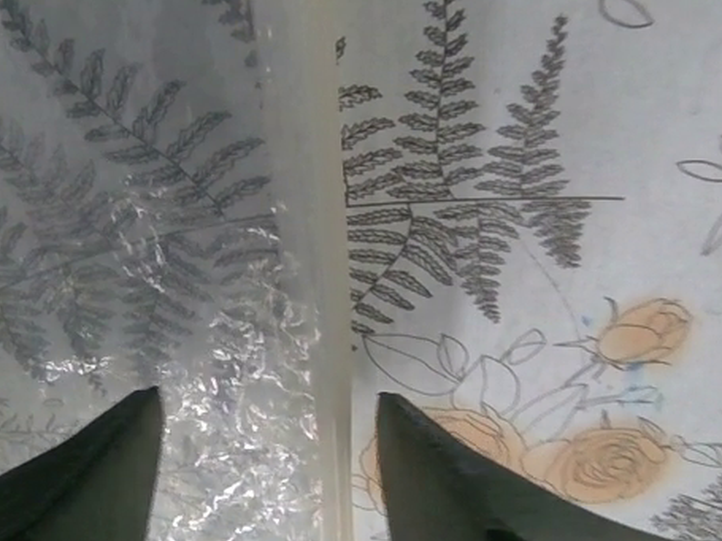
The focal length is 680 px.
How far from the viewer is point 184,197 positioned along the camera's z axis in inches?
5.27

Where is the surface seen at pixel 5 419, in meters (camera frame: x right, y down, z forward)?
(-0.089, 0.037, 0.159)

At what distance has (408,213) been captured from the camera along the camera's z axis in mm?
139

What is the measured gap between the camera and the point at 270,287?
14.5 cm

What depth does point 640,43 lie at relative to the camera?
12.6cm

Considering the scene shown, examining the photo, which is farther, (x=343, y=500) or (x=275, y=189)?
(x=343, y=500)

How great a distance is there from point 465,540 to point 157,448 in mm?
81

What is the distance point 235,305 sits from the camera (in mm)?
147

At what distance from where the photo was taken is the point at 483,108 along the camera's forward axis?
0.426 feet

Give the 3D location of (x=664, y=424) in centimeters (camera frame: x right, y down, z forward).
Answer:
(7.1, 3.7, 16.9)

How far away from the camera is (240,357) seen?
0.503 feet

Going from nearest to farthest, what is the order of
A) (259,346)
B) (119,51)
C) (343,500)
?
1. (119,51)
2. (259,346)
3. (343,500)

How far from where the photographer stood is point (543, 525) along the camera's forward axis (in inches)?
3.18

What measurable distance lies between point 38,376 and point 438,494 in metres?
0.10

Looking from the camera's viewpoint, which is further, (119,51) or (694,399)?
(694,399)

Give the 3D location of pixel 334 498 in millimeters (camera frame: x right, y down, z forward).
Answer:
(-7, 60, 177)

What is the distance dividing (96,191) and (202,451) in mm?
72

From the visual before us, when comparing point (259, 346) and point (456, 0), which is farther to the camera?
point (259, 346)

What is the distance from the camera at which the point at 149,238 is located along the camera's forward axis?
0.451 ft

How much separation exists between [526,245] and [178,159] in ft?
0.23

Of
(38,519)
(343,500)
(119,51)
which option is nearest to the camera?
(38,519)

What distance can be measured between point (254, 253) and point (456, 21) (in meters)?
0.06

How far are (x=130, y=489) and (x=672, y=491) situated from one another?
0.14 metres
